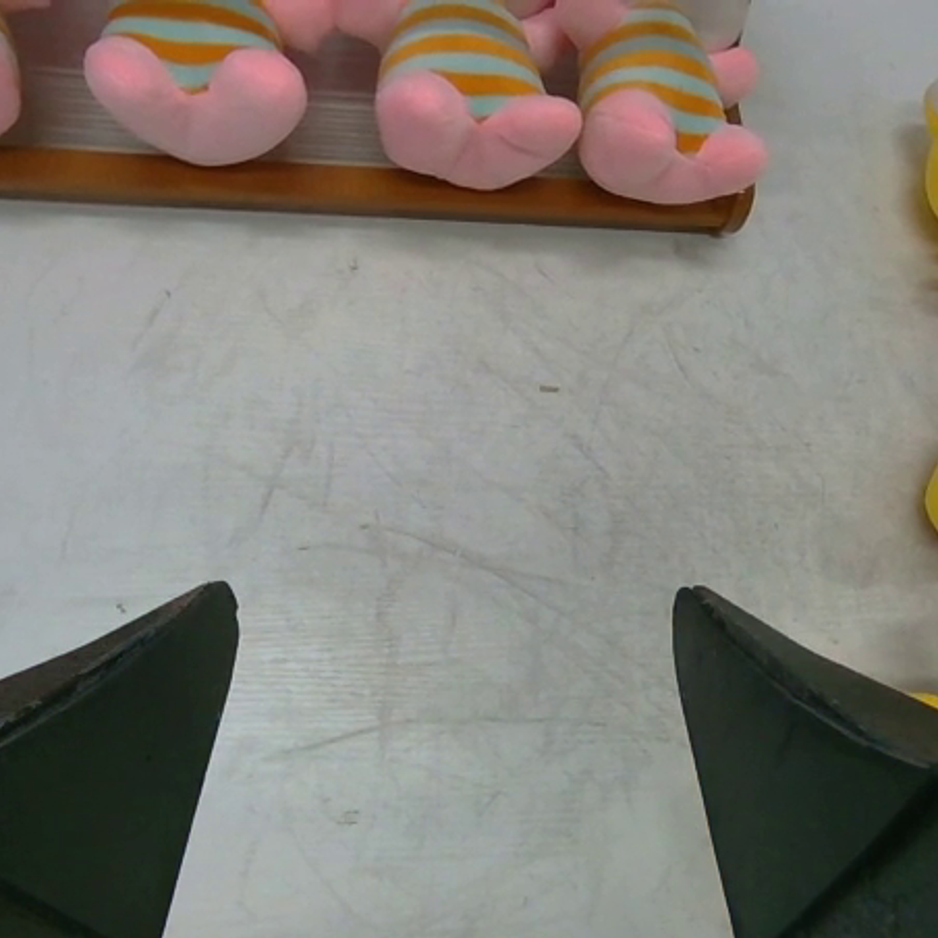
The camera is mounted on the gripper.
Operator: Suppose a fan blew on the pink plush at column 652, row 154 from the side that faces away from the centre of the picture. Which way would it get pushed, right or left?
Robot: Left
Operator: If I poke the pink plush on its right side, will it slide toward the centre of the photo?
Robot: Yes
